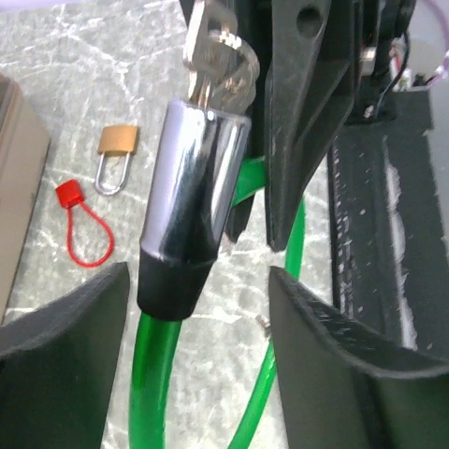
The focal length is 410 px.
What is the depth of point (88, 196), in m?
0.581
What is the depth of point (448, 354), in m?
0.404
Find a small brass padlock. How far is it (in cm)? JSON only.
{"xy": [119, 135], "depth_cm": 59.7}
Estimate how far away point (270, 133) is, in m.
0.140
